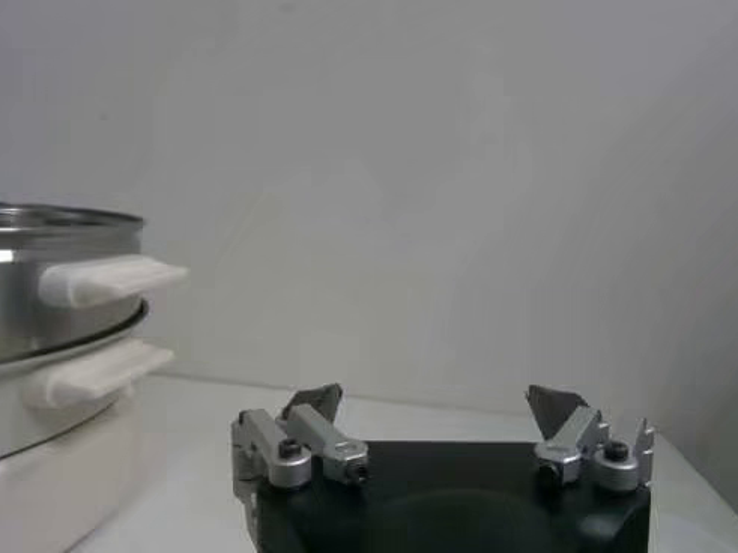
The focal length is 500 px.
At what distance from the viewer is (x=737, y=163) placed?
521 mm

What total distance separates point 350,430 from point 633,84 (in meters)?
0.49

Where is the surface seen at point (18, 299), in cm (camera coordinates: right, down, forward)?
(-19.2, 1.3, 29.0)

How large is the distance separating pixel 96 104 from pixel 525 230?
0.55 meters

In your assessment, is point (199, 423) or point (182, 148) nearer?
point (199, 423)

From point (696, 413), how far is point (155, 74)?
77.9 centimetres

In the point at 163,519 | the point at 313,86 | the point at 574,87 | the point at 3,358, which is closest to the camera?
the point at 3,358

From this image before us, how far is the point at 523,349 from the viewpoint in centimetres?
59.4

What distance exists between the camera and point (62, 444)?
0.33 metres

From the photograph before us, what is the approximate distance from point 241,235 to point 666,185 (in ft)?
1.67

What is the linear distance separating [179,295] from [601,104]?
56.3 cm

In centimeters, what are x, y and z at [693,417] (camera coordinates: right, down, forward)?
(39.7, 17.2, 57.1)

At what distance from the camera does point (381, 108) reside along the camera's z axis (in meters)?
0.59

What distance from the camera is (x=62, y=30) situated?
0.64 metres

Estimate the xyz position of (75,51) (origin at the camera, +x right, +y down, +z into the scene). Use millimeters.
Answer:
(-356, -274, 642)

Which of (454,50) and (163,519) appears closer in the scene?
(163,519)

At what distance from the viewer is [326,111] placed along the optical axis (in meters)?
0.60

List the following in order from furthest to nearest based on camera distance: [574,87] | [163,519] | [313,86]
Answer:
[313,86], [574,87], [163,519]

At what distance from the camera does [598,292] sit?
568 millimetres

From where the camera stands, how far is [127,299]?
14.89 inches

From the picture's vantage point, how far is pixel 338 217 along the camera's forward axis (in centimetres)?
61.7

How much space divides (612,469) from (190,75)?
2.095ft

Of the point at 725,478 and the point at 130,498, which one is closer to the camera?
the point at 130,498
